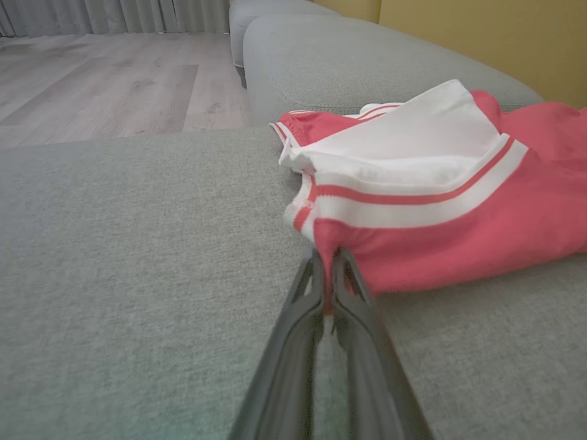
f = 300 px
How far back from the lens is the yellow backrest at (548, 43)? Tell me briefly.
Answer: Seen from the camera, the yellow backrest at (548, 43) lies at a depth of 56.4 centimeters.
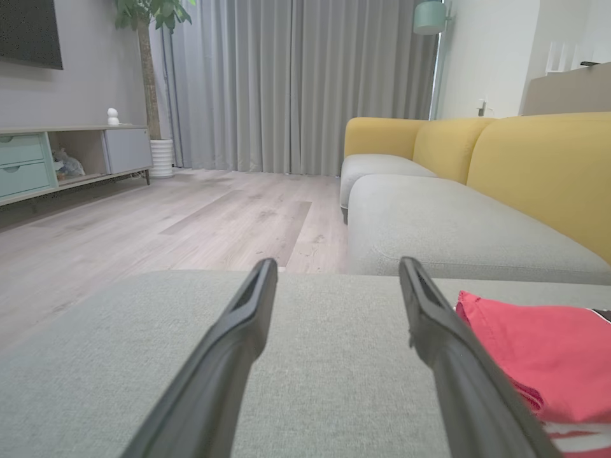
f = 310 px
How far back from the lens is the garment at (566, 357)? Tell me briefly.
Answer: Seen from the camera, the garment at (566, 357) lies at a depth of 21.9 centimeters.
